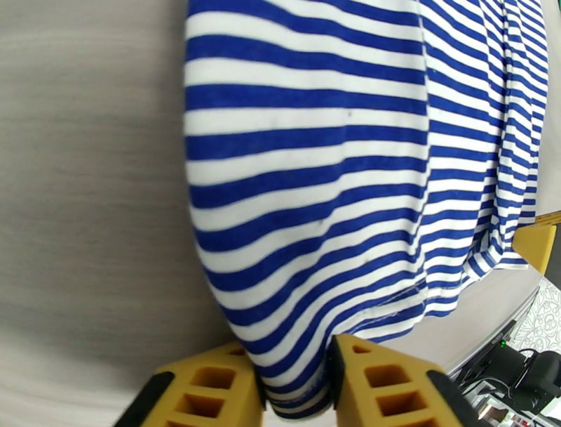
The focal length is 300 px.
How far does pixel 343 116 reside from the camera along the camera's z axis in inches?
2.74

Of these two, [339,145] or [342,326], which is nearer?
[339,145]

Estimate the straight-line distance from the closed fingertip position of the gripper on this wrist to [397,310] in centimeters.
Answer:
4.7

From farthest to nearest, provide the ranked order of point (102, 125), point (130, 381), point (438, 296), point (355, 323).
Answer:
point (438, 296) > point (355, 323) > point (130, 381) > point (102, 125)

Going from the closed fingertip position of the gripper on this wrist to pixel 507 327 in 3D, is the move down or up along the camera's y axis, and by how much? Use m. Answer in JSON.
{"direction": "down", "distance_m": 0.141}

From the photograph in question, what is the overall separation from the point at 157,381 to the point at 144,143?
0.057 m

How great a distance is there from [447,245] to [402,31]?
0.096 m

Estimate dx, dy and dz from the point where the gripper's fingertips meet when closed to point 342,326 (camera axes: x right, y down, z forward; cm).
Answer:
(1.7, -0.7, 0.7)

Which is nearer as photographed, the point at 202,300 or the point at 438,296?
the point at 202,300

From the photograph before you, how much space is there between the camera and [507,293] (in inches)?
10.28

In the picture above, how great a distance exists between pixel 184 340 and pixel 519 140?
7.51 inches

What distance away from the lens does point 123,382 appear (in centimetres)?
7.4

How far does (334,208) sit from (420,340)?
0.444 feet

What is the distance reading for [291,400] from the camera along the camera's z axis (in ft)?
0.229

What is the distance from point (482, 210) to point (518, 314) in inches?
17.13

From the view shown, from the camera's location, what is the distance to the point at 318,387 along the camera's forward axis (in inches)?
2.90

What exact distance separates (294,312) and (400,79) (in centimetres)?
7.1

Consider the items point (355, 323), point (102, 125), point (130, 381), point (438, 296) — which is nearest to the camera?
point (102, 125)

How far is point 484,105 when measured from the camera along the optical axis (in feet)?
0.350

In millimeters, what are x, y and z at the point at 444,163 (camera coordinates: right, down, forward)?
(61, -18, 103)

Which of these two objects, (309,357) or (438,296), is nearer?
(309,357)

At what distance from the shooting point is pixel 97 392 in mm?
69

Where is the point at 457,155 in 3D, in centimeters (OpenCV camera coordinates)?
(7.0, -2.2, 10.6)

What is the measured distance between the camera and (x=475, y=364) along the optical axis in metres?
0.276

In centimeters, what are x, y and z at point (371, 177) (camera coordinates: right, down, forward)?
(2.4, -0.9, 8.4)

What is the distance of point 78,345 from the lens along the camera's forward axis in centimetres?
6.3

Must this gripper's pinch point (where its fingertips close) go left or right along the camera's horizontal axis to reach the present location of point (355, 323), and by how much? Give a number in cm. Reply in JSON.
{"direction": "right", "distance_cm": 2.2}
